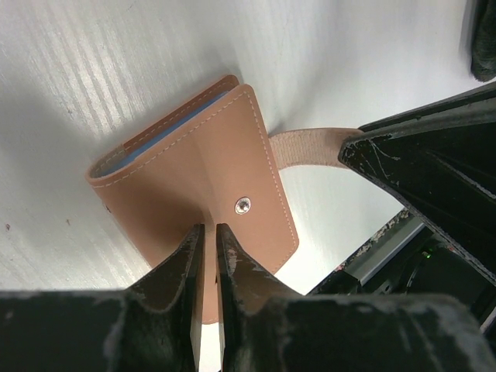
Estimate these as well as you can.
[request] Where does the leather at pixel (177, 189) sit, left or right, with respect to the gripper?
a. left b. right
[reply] a
